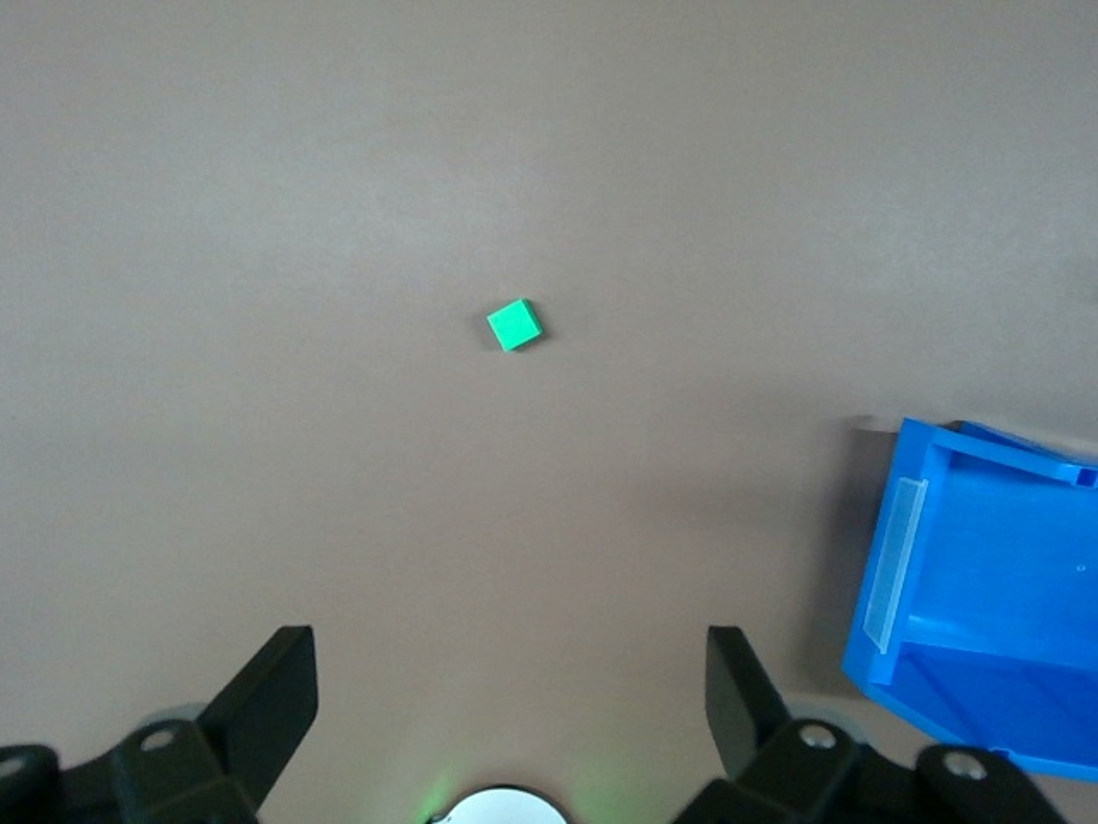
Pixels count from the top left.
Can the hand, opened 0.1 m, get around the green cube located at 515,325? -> yes
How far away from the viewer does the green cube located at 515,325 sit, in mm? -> 583 mm
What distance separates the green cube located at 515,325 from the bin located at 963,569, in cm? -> 48.0 cm
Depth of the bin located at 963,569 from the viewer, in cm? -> 62.6 cm
